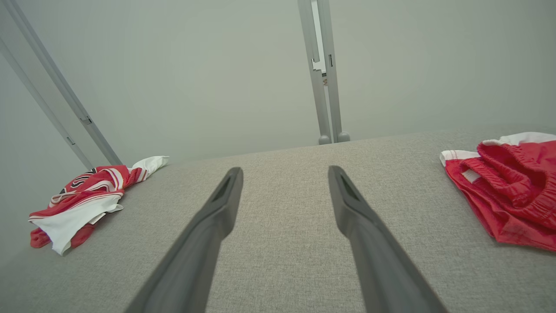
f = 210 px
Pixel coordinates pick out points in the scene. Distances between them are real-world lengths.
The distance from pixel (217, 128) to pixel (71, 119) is 60.9 centimeters.
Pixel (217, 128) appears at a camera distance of 83.7 centimeters.
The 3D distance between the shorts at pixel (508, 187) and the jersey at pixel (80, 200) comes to 68.1 centimeters.
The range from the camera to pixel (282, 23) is 62.0 centimeters.
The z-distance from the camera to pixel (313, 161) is 40.4 centimeters.
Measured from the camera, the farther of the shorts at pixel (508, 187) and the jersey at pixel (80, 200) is the jersey.
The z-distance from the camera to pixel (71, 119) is 84.6 centimeters.
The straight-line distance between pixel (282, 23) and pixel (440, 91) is 50.6 centimeters.
